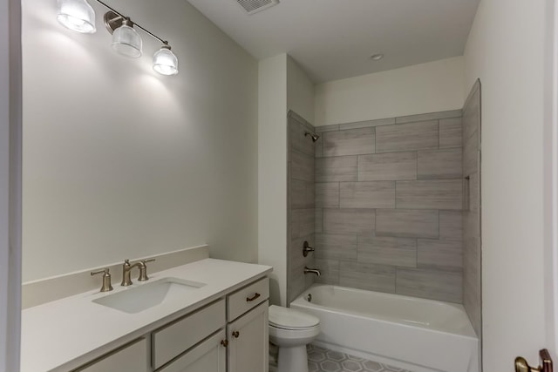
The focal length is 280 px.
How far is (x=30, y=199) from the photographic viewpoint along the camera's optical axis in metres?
1.10

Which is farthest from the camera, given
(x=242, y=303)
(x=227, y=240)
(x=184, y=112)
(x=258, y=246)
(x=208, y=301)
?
(x=258, y=246)

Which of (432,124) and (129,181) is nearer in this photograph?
(129,181)

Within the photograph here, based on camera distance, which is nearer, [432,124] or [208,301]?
[208,301]

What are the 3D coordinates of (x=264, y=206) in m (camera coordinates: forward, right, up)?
(2.61, -0.14, -0.19)

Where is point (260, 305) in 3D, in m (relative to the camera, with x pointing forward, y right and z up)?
(1.63, -0.11, -0.70)

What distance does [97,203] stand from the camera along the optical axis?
1.33 metres

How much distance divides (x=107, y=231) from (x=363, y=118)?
2.55 meters

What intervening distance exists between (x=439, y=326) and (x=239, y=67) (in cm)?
286

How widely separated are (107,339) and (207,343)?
50 centimetres

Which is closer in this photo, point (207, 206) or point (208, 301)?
point (208, 301)

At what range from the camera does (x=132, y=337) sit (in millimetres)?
906

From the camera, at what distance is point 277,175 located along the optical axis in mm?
2541

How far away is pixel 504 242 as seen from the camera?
1279mm

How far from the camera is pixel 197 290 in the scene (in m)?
1.30

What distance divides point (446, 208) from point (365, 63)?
1.60 meters

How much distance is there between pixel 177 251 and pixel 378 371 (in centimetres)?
177

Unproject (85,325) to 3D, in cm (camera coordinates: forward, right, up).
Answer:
(94, -65, -47)

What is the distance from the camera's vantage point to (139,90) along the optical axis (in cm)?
154

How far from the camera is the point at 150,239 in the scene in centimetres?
158

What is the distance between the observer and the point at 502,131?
132 centimetres

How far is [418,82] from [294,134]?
1.34m

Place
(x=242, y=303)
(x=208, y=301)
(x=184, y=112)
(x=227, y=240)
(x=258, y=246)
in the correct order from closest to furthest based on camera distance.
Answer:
(x=208, y=301) < (x=242, y=303) < (x=184, y=112) < (x=227, y=240) < (x=258, y=246)
